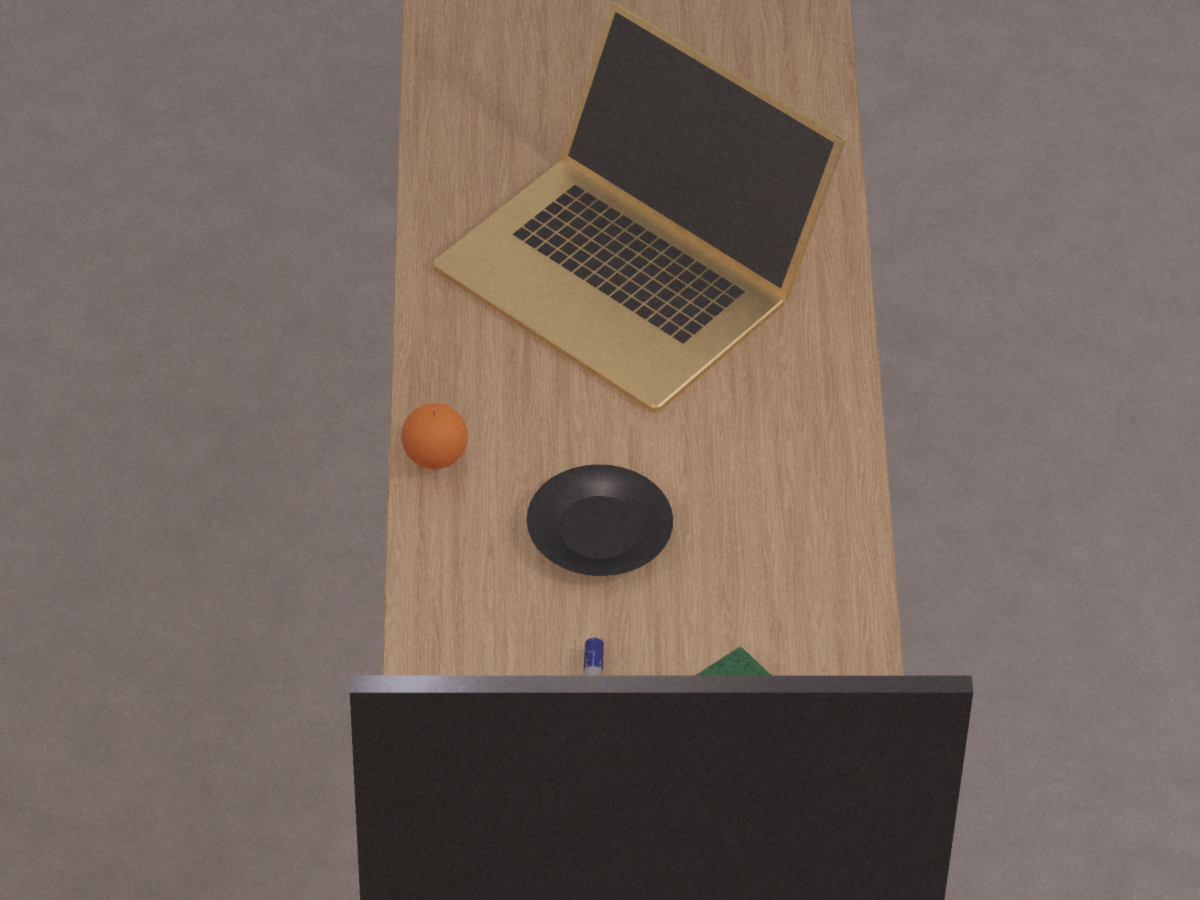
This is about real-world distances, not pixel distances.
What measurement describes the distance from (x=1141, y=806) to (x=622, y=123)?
4.094ft

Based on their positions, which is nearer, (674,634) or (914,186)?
(674,634)

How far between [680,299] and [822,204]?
200 mm

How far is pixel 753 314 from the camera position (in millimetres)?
4625

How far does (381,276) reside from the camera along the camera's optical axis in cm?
592.8

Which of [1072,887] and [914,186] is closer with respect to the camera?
[1072,887]

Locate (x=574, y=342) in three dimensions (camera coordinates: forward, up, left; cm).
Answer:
(459.1, 12.3, 2.9)

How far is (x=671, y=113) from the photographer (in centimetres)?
467.5

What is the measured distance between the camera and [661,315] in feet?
15.161

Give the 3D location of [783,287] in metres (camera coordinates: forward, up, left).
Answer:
(4.638, 0.188, -0.213)

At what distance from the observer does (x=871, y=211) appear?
6034 mm

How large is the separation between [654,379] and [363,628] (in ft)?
3.472

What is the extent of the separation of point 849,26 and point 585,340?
2.097 feet

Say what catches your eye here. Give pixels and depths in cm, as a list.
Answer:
- plate [599, 520]: 442.4 cm

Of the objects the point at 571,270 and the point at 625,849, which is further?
the point at 571,270

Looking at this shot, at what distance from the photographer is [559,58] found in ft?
16.150

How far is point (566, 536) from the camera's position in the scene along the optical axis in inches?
173.55

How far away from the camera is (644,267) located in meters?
4.672
